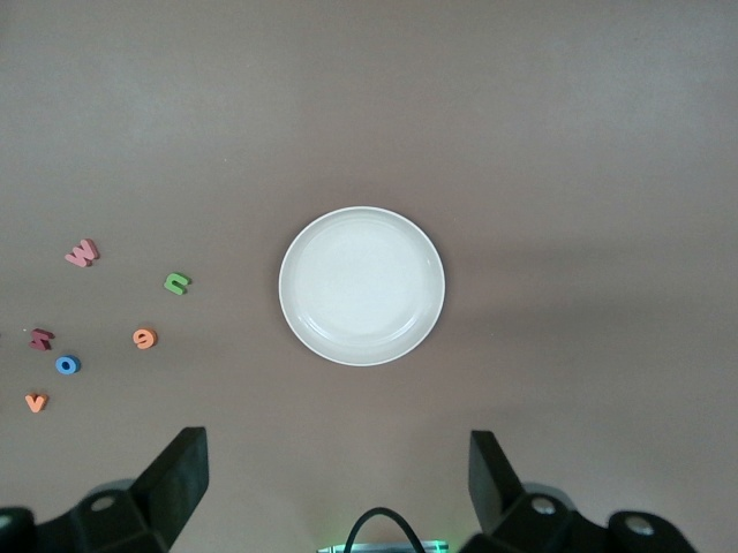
The real-world distance between the spot at pixel (51,357) and the spot at pixel (488,99) is approximately sixty-three centimetres.
In this image, the depth of the spot at pixel (163,156) is roughly fifty-one centimetres.
Measured in 3D, the distance from the spot at pixel (609,250) to the spot at pixel (554,297) is nine centimetres.
In this image, the depth of the spot at pixel (554,297) is roughly fifty-six centimetres.
